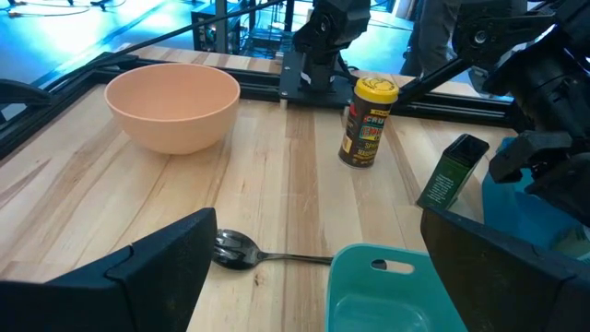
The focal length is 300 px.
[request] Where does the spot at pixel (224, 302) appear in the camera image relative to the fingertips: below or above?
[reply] below
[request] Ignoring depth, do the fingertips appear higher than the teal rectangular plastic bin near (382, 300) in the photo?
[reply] yes
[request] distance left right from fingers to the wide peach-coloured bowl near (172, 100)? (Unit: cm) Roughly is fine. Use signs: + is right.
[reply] -18
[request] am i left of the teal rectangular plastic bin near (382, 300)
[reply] yes
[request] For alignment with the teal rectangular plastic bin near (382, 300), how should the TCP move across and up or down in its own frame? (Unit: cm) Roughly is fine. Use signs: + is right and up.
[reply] (6, -13)
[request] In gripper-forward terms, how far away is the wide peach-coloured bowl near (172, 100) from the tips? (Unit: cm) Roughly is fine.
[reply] 32
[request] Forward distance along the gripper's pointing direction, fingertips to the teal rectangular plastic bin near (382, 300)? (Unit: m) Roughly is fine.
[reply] 0.10
